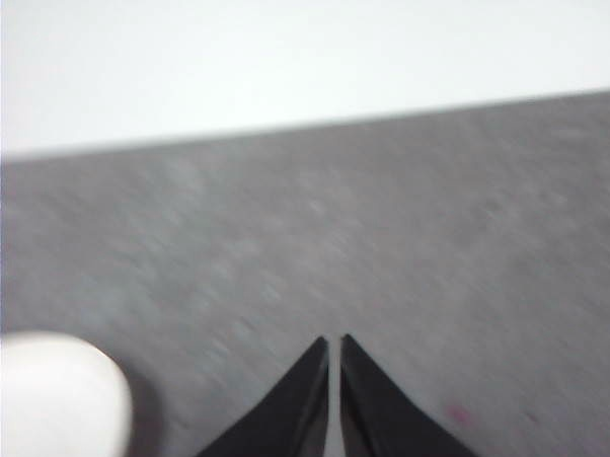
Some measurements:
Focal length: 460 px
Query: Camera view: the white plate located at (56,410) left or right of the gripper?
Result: Looks like left.
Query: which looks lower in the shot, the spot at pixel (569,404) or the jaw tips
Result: In the shot, the spot at pixel (569,404) appears lower than the jaw tips.
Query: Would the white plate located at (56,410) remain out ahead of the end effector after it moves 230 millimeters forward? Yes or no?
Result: No
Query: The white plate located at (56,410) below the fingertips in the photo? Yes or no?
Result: Yes.
